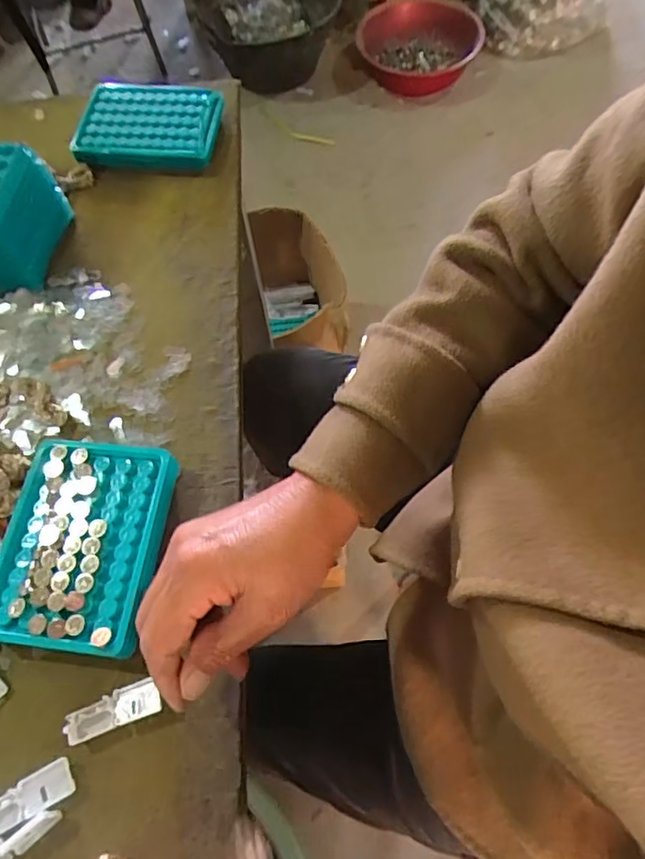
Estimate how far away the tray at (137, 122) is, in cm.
53.3
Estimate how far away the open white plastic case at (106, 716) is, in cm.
32.0
